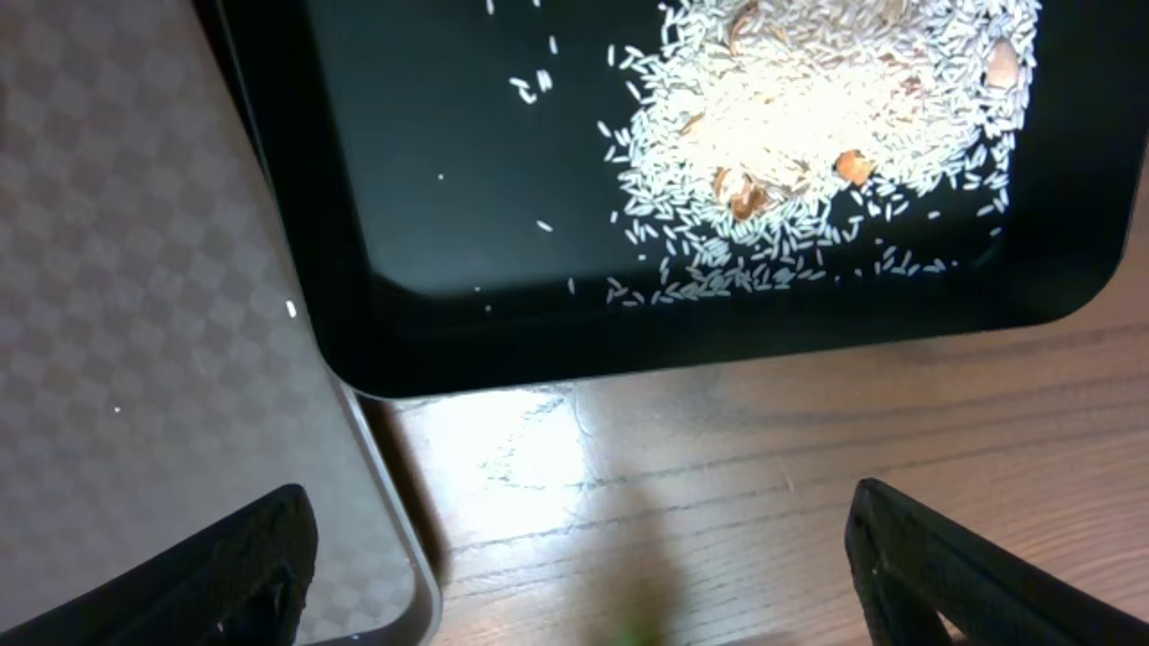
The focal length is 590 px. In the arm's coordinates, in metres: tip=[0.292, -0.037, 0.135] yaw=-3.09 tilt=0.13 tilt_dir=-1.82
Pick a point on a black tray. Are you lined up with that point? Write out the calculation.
Black tray: pixel (381, 104)
Spot straight below the gripper: (557, 299)
Error right in the picture ≈ -0.062 m
Error up in the picture ≈ 0.073 m
Picture right, in the arm's axes = (cos(yaw), sin(yaw)) = (cos(-3.09), sin(-3.09)) = (-0.999, -0.052)
Picture up, in the arm's axes = (-sin(yaw), cos(yaw)) = (0.052, -0.999)
Move = error right × picture right + error up × picture up = -0.062 × (-0.999, -0.052) + 0.073 × (0.052, -0.999) = (0.066, -0.070) m
New position = tip + move = (0.292, -0.037) + (0.066, -0.070) = (0.358, -0.107) m
Length of the move = √(0.066² + (-0.070)²) = 0.096 m
Lined up (within 0.02 m)? 0.096 ≥ 0.02, so no
